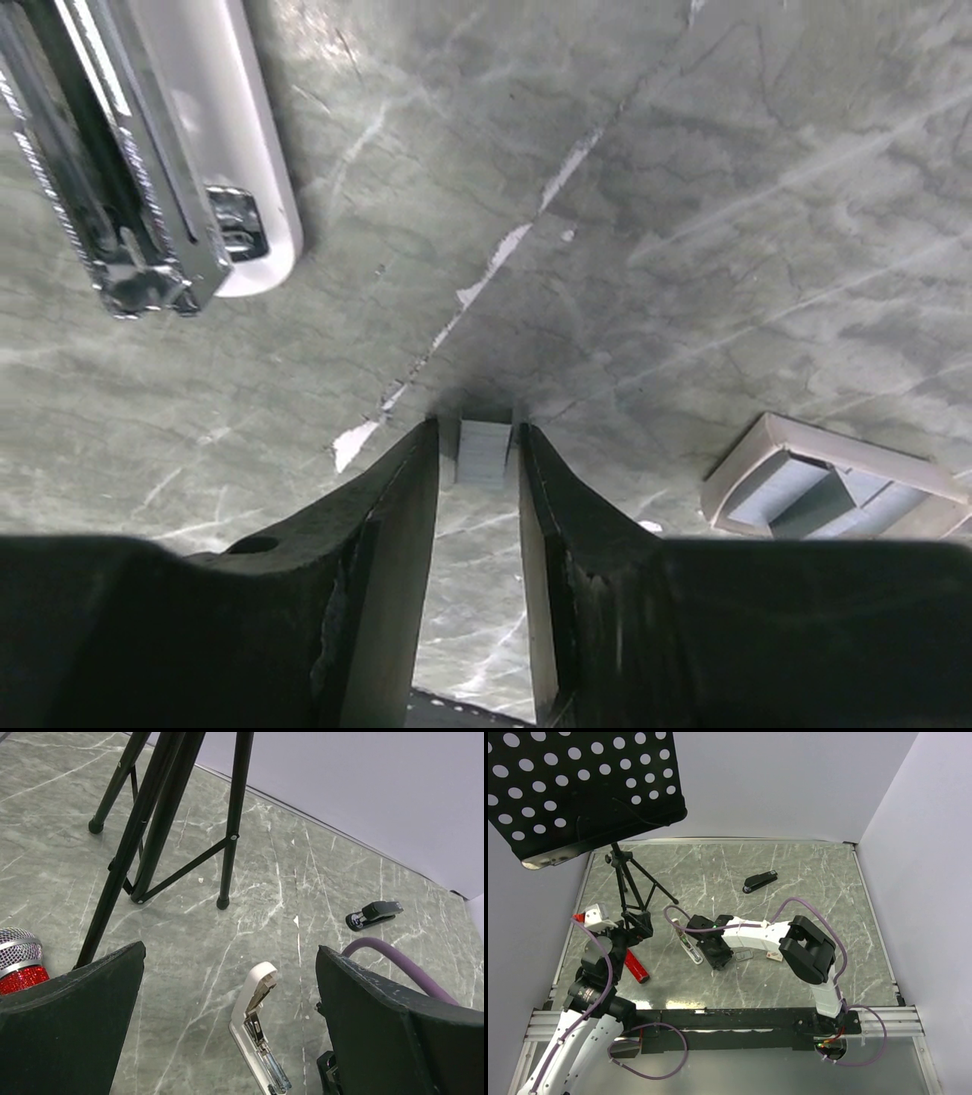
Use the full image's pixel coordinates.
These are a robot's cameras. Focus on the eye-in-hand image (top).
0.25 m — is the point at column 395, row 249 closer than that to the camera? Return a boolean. True
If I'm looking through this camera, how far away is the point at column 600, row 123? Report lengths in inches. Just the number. 4.1
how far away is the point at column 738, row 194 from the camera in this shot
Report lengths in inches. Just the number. 4.4
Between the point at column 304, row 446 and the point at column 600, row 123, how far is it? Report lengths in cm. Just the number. 10.7
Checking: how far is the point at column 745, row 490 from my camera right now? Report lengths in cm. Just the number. 14.5
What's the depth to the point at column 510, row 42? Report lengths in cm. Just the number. 9.6
